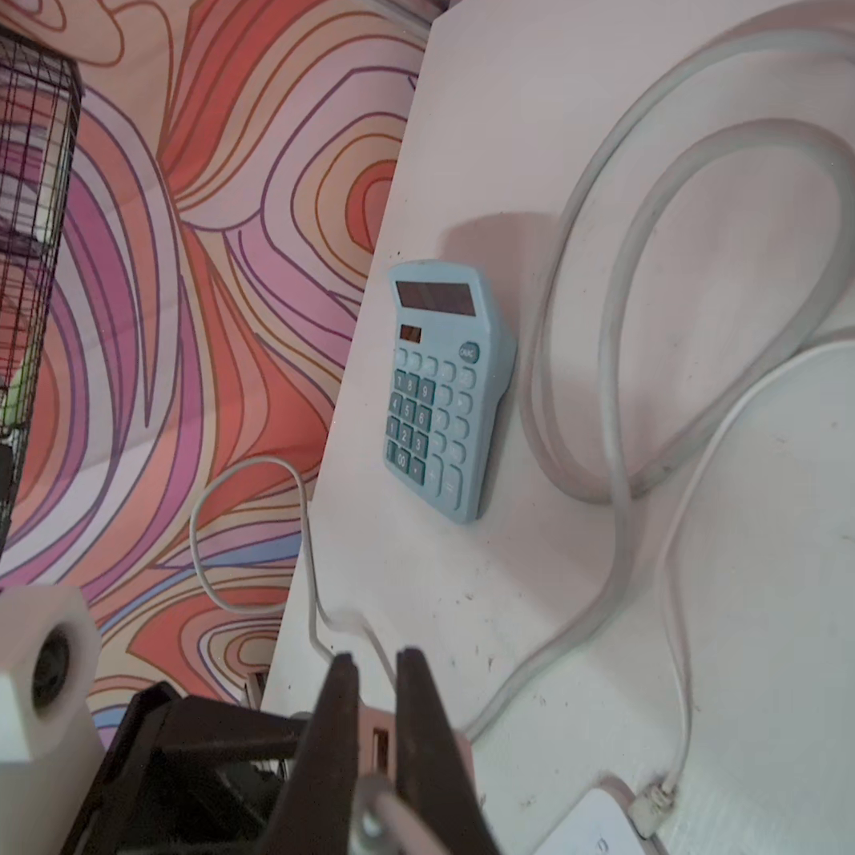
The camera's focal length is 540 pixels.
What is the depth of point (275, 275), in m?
0.564
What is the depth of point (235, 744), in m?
0.194
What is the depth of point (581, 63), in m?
0.319
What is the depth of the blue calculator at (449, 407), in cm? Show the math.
True size: about 14.6 cm
Endpoints: (447, 516), (453, 263)
Size in pixels = sqrt((453 - 447)^2 + (516 - 263)^2) = 253 px
Depth = focal length * true size / size in pixels = 540 * 14.6 / 253 = 31.2 cm
